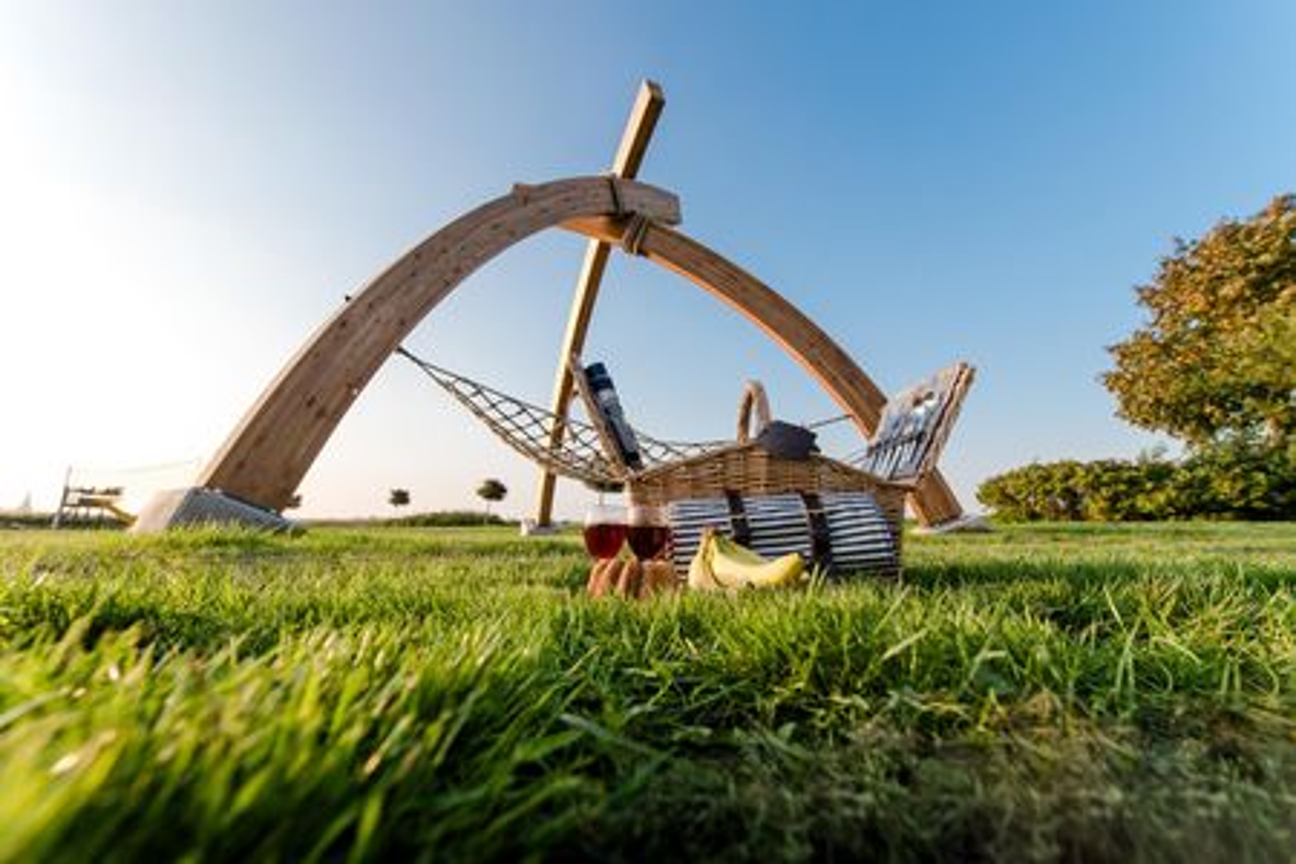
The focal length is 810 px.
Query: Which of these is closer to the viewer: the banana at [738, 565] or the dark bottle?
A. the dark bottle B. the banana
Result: B
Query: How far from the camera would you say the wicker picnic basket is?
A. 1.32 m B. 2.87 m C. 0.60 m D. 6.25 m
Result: A
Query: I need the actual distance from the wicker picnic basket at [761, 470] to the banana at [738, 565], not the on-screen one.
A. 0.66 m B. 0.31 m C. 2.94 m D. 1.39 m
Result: B
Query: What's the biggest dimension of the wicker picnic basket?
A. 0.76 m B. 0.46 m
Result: B
